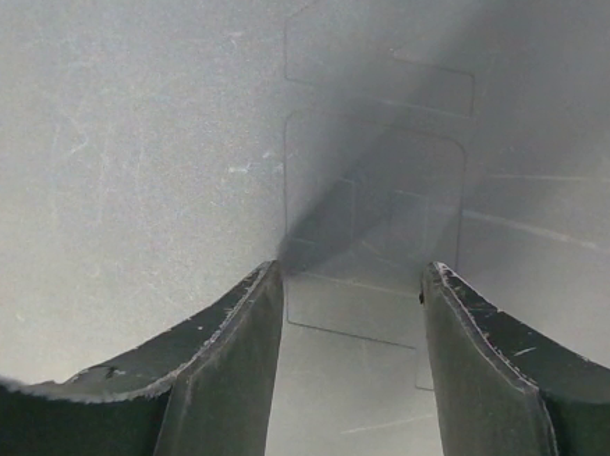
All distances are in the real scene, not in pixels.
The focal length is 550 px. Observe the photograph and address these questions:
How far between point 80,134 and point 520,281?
0.419 ft

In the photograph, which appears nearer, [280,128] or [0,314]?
[280,128]

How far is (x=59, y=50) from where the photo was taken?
148 mm

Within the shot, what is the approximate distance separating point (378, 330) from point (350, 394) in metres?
0.024

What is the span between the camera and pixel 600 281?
5.60 inches

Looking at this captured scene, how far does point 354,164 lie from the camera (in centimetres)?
14.4

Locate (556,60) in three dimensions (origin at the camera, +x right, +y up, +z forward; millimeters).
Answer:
(62, 41, 128)

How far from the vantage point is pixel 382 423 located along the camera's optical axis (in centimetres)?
16.8

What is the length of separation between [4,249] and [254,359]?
10.1 centimetres

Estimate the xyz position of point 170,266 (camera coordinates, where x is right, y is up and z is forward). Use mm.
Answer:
(-39, -11, 163)

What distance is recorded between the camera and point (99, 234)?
16.3 centimetres

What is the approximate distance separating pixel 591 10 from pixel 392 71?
5.0cm

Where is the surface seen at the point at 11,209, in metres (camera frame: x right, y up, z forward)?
(-0.085, 0.006, 0.165)

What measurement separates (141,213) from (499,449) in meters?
0.118

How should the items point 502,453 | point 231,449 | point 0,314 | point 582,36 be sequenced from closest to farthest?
1. point 502,453
2. point 231,449
3. point 582,36
4. point 0,314

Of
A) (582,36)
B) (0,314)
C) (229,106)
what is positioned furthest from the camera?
(0,314)

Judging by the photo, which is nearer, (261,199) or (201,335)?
(201,335)

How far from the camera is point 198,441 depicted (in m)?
0.075

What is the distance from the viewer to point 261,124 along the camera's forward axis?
0.476ft

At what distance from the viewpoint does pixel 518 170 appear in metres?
0.137

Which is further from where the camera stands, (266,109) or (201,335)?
(266,109)

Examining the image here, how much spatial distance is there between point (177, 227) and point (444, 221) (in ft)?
0.246

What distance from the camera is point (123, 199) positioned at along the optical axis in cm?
15.9
